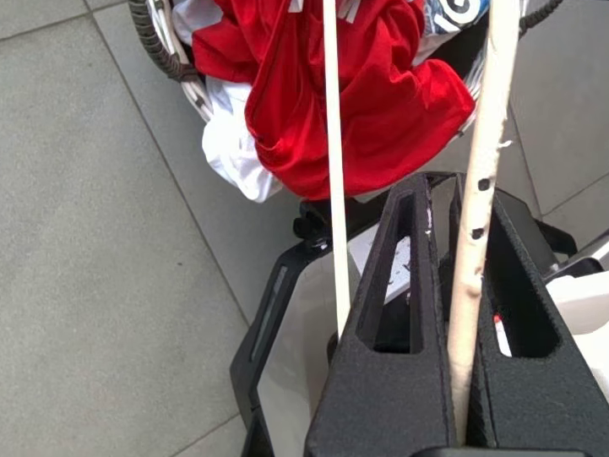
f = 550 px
Of the spot at x=596, y=88 and the spot at x=89, y=83, the one nearer the lens is the spot at x=89, y=83.
Going straight from the spot at x=73, y=323 to the spot at x=50, y=300 covers 0.04 m.
The estimated depth of the spot at x=73, y=323 from the camera is 0.79 m.
The camera is separated from the spot at x=50, y=300 by 0.78 m.
